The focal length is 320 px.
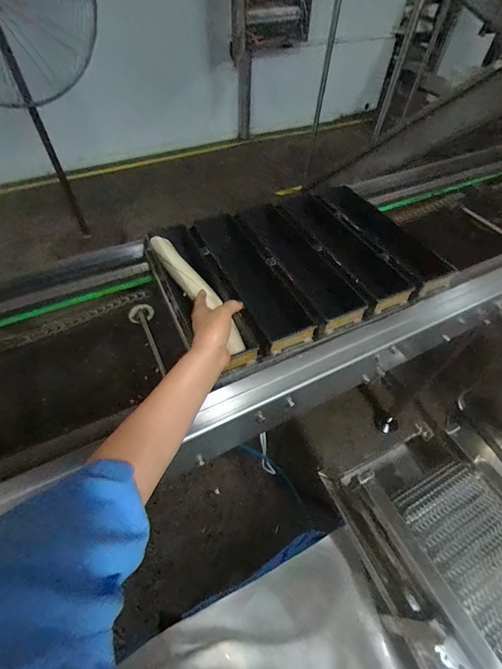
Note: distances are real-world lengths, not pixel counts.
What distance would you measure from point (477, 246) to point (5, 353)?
1443 millimetres

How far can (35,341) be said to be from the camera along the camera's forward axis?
2.353 feet

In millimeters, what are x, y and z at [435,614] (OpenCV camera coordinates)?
(248, 378, 432)

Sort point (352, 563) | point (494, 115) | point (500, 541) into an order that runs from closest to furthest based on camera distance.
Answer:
point (500, 541) < point (352, 563) < point (494, 115)

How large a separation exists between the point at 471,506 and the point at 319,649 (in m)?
0.315

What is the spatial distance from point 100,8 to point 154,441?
1.911m

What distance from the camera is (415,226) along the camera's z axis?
3.590 ft

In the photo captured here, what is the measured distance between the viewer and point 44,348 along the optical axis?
0.759 meters

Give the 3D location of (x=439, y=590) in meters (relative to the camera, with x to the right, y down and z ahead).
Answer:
(0.257, 0.349, 0.436)

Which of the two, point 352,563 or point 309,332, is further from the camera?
point 352,563

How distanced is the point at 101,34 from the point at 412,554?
2.054 m

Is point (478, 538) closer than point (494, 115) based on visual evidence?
Yes

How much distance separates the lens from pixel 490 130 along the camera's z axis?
3.711 feet

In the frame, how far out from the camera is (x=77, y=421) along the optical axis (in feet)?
3.032

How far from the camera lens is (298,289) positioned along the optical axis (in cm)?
63.2

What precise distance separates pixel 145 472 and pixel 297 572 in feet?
1.182

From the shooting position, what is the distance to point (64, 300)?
0.684 metres

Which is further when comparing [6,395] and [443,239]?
[443,239]

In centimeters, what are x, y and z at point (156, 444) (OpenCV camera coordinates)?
(-11.4, 13.2, 38.5)

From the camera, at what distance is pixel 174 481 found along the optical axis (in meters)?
0.548

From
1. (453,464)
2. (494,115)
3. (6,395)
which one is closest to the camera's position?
(453,464)

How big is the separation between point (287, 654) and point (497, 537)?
0.347m

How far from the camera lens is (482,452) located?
4.254 feet
